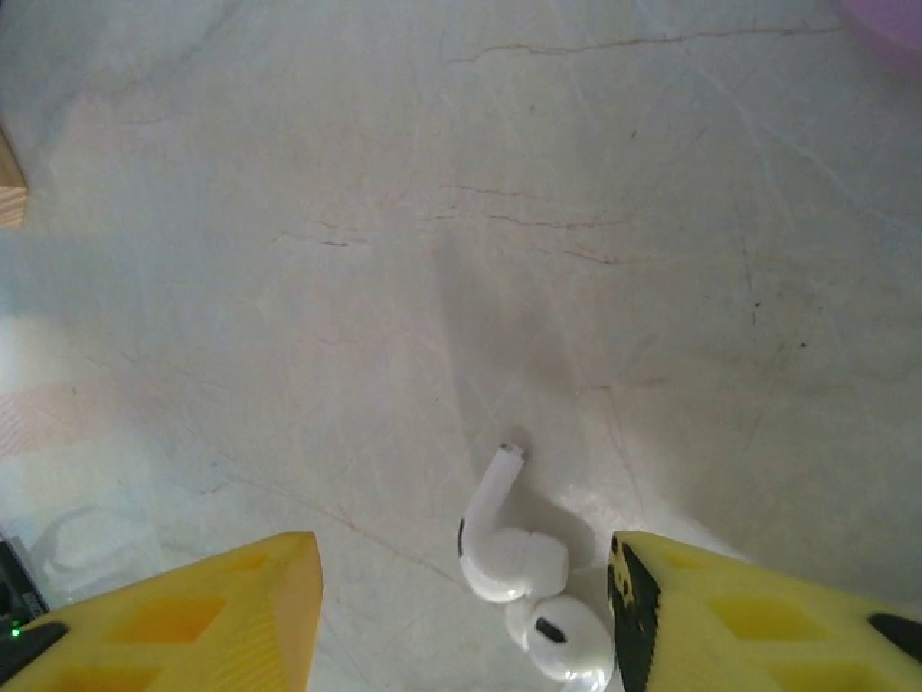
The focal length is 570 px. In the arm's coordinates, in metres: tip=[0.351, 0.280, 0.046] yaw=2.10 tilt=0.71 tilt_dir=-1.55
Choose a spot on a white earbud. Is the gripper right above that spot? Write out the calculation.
White earbud: pixel (568, 645)
Where the gripper would land: (555, 497)
Gap right in the picture ≈ 0.009 m
Gap up in the picture ≈ -0.023 m
Picture right, in the arm's axes = (cos(yaw), sin(yaw)) = (cos(2.10), sin(2.10)) = (-0.505, 0.863)
Picture up, in the arm's axes = (-sin(yaw), cos(yaw)) = (-0.863, -0.505)
Move = gap right · picture right + gap up · picture up = 0.009 · (-0.505, 0.863) + (-0.023) · (-0.863, -0.505) = (0.015, 0.019) m
Target = tip + move = (0.351, 0.280) + (0.015, 0.019) = (0.366, 0.299) m
Distance to move = √(0.015² + 0.019²) = 0.024 m
Lined up (within 0.02 m)? 0.024 ≥ 0.02, so no
